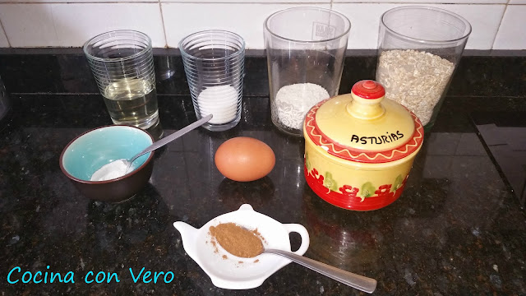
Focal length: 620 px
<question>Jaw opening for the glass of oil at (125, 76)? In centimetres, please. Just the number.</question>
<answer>6.5</answer>
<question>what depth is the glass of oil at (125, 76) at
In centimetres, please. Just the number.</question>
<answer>68.3</answer>
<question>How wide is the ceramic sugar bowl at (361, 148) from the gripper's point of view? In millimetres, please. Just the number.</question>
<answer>115</answer>
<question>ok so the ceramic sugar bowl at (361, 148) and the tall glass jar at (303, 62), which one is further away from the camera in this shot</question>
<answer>tall glass jar</answer>
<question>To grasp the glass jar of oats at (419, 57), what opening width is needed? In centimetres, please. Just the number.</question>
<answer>8.6</answer>
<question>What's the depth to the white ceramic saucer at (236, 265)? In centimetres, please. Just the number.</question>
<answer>56.1</answer>
